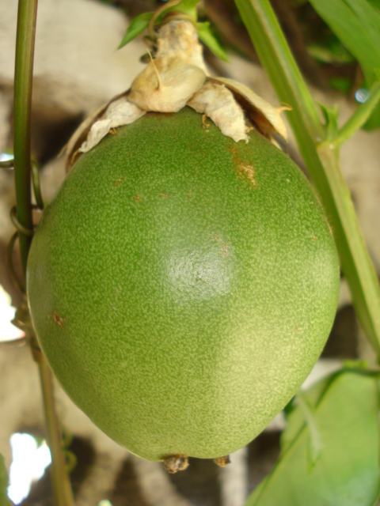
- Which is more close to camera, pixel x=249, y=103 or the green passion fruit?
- the green passion fruit
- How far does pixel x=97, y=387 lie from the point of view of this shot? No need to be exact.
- 5 inches
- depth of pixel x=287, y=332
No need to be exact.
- 5 inches
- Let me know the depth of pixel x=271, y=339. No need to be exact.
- 5 inches
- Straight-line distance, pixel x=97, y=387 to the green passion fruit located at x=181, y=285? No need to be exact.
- 1 inch
